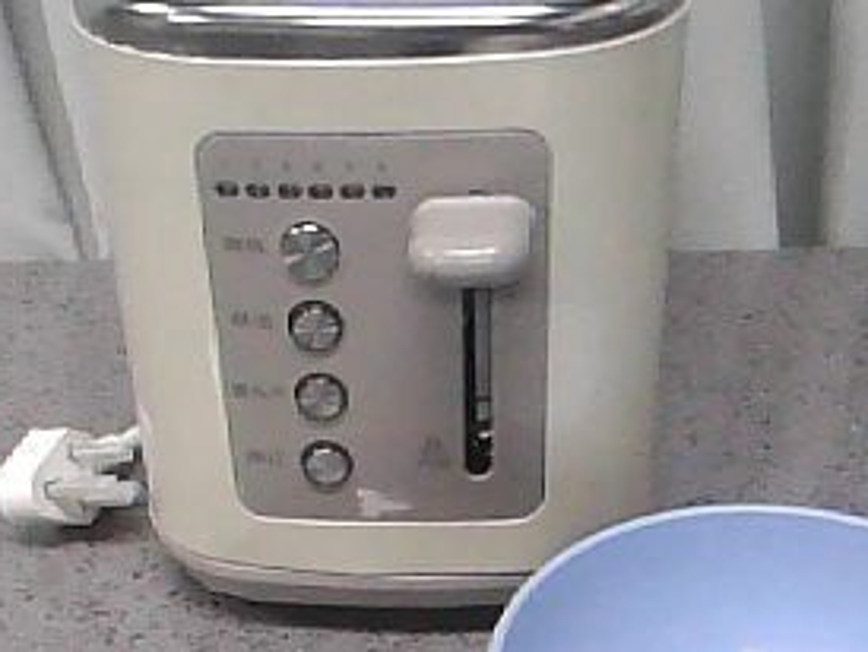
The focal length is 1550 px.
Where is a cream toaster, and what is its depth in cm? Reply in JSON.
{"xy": [388, 68], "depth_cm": 34.3}
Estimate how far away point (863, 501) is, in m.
0.49
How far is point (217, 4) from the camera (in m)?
0.34
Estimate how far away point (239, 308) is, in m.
0.38
